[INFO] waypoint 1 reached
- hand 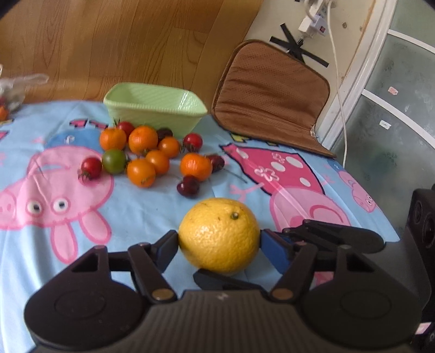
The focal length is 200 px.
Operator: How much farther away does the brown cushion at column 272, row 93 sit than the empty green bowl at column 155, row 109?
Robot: 25.0 cm.
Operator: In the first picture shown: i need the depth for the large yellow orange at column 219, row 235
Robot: 13.1 cm.
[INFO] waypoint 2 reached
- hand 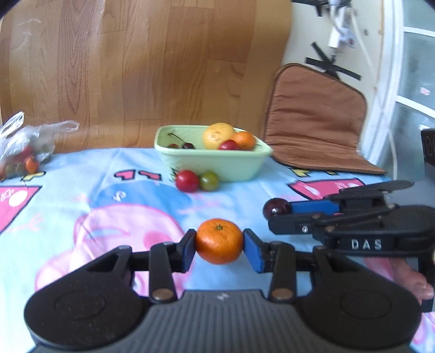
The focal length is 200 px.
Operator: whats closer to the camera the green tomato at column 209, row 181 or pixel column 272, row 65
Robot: The green tomato at column 209, row 181.
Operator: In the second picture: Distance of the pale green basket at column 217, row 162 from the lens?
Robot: 26.8 cm.
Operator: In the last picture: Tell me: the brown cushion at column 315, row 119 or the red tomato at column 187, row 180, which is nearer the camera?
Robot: The red tomato.
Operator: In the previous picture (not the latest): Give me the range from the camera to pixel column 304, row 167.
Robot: 39.7 cm.
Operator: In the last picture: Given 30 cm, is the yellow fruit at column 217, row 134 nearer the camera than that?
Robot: No.
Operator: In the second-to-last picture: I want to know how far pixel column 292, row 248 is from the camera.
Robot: 10.6 cm.
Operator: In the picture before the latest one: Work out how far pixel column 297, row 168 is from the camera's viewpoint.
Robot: 37.9 cm.
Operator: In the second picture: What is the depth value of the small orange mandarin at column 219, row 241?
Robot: 13.6 cm.
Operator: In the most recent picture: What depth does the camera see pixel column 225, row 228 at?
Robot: 14.4 cm.
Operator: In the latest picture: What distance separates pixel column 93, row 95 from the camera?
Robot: 34.9 cm.
